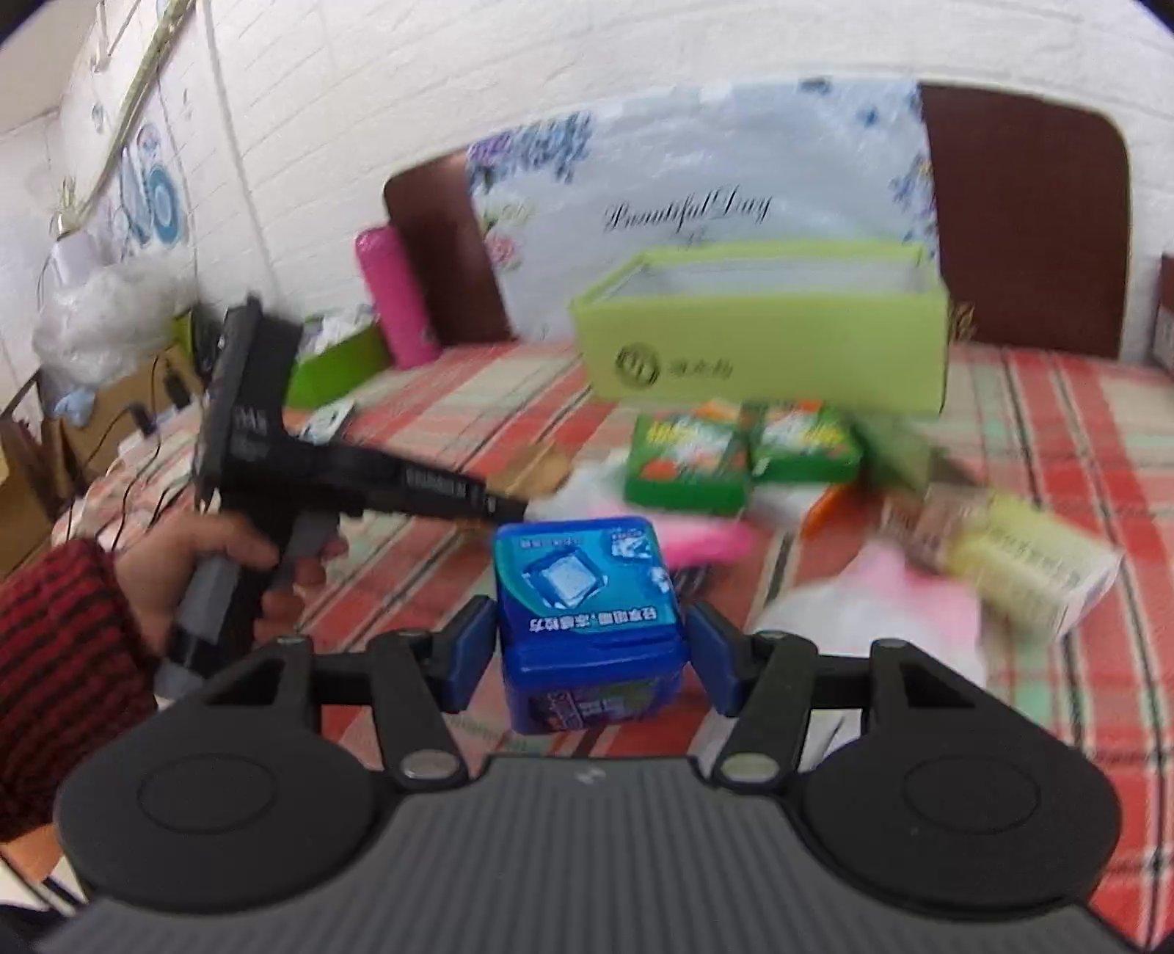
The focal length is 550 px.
- the pink bottle depth from viewpoint: 24.0 inches.
- the blue mint box @ <588, 617>_width: 1.6 inches.
- farther one between the green box @ <837, 323> and the blue mint box @ <588, 617>: The green box.
- the blue mint box @ <588, 617> ↔ the green box @ <837, 323> distance: 11.4 inches.
